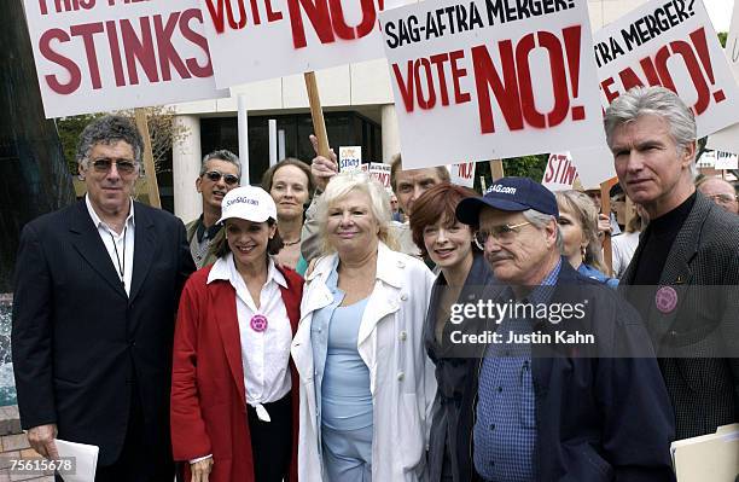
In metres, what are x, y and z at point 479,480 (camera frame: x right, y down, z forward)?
(0.36, 0.77, 2.84)

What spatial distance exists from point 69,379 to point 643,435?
2.31 m

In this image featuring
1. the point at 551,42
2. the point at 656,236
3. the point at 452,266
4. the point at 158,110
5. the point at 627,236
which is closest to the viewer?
the point at 656,236

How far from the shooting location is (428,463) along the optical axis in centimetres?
360

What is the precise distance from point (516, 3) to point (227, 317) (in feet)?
6.62

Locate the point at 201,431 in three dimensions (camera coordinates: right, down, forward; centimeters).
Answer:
(-68, 77, 357)

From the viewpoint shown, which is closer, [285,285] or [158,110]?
[285,285]

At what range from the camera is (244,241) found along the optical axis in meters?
3.73

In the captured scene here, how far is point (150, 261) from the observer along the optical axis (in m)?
3.77

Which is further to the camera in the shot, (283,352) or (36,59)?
(36,59)

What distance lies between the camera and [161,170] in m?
34.9

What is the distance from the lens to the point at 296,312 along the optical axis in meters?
3.80

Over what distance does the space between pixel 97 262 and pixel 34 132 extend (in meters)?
3.92

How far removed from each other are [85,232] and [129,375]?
0.62 metres

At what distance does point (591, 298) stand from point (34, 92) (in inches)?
229

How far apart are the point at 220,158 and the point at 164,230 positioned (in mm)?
1611

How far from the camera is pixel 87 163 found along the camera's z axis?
3.66 metres

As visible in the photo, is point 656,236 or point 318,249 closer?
point 656,236

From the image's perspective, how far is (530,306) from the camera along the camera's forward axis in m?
2.72

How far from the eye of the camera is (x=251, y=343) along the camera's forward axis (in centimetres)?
368

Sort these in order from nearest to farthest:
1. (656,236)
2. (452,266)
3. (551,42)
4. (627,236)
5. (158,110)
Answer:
(656,236) → (452,266) → (551,42) → (627,236) → (158,110)

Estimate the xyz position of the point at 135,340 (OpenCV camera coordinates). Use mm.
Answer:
(-973, 412, 3672)

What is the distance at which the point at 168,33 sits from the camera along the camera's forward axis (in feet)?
15.6
